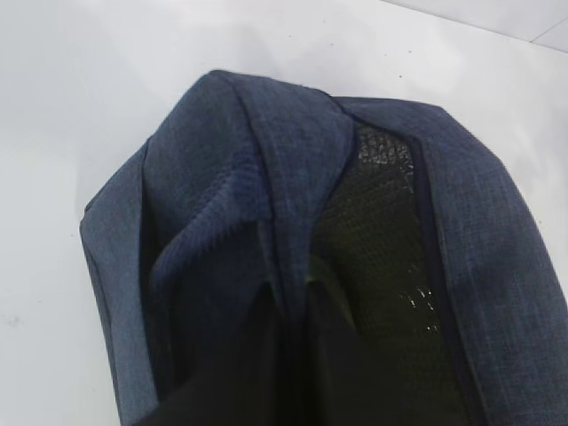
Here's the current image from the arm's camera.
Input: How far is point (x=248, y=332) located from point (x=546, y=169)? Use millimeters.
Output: 518 mm
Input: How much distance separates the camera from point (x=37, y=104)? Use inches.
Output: 11.4 in
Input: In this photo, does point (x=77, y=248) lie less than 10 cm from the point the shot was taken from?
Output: no
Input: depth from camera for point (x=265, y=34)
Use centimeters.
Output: 39.4 cm
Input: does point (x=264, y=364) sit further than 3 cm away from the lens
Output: yes
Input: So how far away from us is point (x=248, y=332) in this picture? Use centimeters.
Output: 9.0 cm
